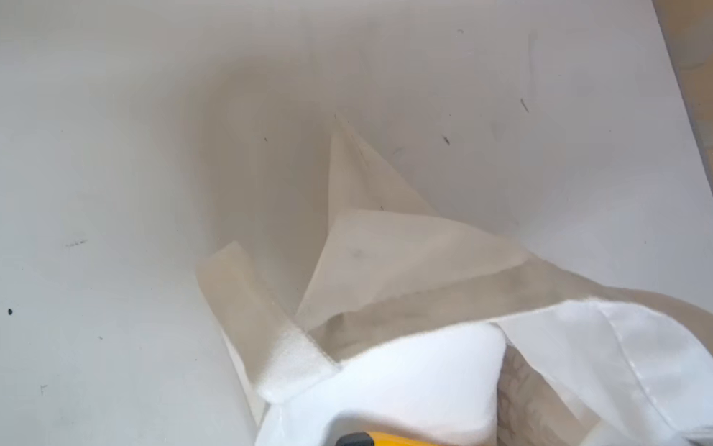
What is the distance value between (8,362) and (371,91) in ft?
1.036

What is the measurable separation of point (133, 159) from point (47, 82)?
2.83 inches

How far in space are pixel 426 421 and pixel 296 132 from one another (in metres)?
0.215

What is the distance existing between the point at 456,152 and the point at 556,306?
26.9 centimetres

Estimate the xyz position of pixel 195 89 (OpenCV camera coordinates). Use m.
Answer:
(-0.119, -0.091, 0.345)

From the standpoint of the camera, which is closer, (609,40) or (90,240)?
(90,240)

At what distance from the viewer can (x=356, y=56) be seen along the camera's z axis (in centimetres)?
40.5

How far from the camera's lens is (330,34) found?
0.399 metres

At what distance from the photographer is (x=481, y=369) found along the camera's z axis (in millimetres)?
279

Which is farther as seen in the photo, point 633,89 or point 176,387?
point 633,89

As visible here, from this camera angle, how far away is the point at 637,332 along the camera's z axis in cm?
18.2

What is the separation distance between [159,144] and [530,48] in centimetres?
35.9

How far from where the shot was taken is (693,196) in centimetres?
54.5

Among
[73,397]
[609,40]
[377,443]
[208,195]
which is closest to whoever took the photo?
[377,443]

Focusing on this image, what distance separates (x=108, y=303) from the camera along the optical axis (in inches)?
11.76

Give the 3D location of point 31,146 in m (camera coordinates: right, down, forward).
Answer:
(-0.212, -0.046, 0.294)

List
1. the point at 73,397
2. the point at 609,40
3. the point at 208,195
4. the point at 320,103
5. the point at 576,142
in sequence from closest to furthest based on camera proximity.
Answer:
the point at 73,397 < the point at 208,195 < the point at 320,103 < the point at 576,142 < the point at 609,40

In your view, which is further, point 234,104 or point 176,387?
point 234,104

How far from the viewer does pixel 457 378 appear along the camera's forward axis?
0.897 ft

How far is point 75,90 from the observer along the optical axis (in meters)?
0.310

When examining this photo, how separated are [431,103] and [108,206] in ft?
0.897

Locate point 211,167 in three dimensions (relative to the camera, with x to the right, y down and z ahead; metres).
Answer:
(-0.106, -0.037, 0.341)

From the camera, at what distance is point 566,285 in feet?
0.582
